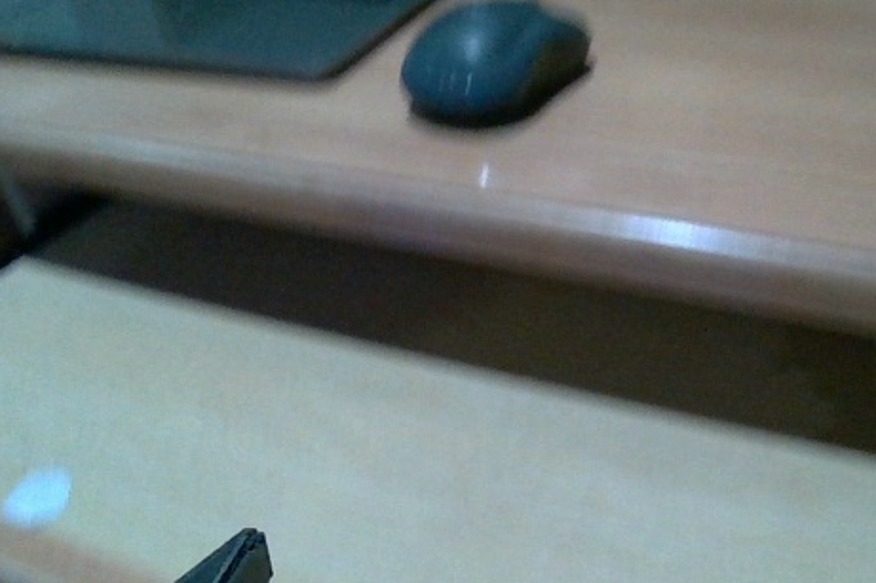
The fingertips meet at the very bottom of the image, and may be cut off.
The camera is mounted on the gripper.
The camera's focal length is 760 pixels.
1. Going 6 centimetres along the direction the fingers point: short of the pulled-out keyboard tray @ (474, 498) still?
Yes
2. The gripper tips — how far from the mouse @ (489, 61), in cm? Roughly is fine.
25 centimetres
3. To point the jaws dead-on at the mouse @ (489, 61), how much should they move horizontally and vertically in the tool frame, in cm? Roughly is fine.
Left by 2 centimetres / up by 3 centimetres
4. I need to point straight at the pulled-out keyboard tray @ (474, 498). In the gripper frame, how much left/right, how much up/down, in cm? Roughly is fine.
Left by 2 centimetres / down by 10 centimetres
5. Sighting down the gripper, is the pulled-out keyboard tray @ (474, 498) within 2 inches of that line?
No
